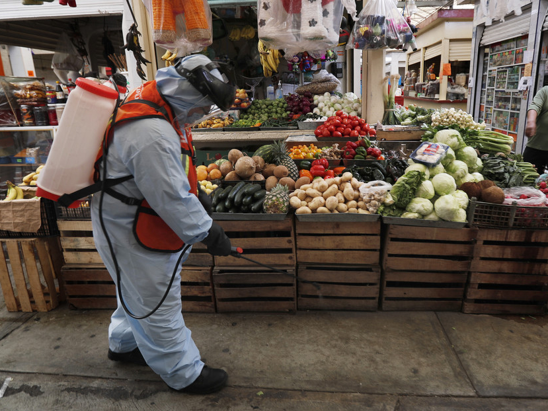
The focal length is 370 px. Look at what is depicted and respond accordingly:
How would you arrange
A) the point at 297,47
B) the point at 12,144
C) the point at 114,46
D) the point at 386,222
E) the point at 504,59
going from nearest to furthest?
the point at 386,222 < the point at 297,47 < the point at 12,144 < the point at 504,59 < the point at 114,46

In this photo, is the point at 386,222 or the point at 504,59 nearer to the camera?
the point at 386,222

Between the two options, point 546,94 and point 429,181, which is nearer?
point 429,181

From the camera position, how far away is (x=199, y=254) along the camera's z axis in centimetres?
374

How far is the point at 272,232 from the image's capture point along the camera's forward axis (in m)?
3.71

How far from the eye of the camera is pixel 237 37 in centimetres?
786

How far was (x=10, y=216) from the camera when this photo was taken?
12.7ft

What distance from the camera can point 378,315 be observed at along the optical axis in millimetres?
3591

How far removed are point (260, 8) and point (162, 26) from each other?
109cm

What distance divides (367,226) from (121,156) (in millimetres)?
2201

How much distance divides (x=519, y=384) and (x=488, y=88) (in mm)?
10157

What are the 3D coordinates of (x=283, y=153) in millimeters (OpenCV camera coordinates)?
(134, -643, 4622)

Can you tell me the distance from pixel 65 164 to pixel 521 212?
3.57 meters

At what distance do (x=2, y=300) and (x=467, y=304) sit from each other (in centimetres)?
495

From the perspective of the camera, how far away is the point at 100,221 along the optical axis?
2.40 m

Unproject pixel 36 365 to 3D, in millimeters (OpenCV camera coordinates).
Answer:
(-1940, 1322, 3266)

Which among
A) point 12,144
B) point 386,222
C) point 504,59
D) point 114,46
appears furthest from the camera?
point 114,46

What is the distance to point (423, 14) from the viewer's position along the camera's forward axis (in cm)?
2388

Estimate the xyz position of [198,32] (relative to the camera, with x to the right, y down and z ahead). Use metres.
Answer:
(-0.85, -1.99, 4.39)

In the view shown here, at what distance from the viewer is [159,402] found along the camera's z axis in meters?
2.77

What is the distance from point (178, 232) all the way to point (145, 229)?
23 centimetres

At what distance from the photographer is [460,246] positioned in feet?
11.0

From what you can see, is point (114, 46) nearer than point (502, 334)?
No
